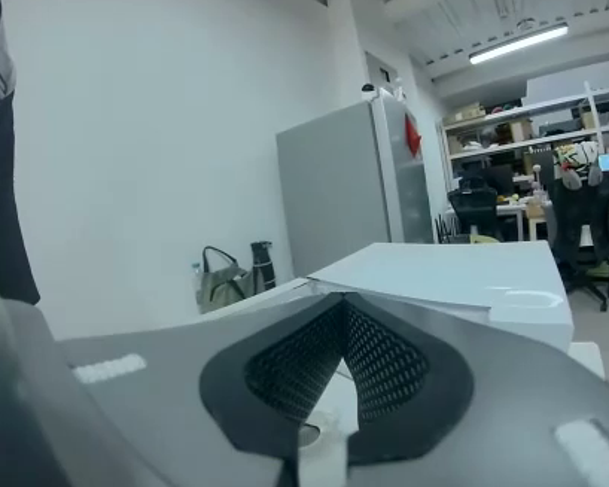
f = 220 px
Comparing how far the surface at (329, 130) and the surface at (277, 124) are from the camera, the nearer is the surface at (329, 130).
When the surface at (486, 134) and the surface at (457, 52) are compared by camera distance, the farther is the surface at (486, 134).
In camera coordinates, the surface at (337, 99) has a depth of 1.34 meters.
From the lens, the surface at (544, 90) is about 1.81 meters away.
